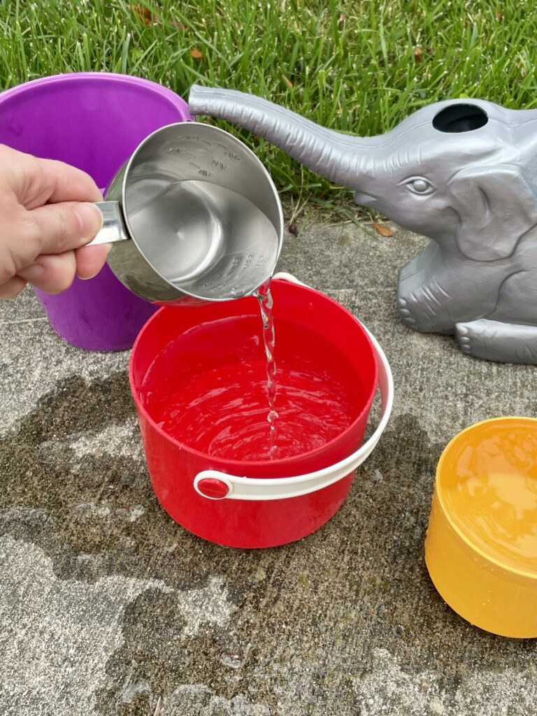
The distance from the camera to the spot at pixel [526, 137] is 67 centimeters.
The distance from the camera to the stainless steel measuring cup near [191, 217] is 64 centimeters.
The distance from the camera to the white bucket handle near [310, 478] is 58 centimeters.
The distance from the camera to the spot at pixel [21, 359] is 77 centimeters.
The distance from the camera to the spot at pixel [317, 376] is 73 centimeters.
The distance from the camera to the spot at pixel [425, 383] is 75 centimeters.
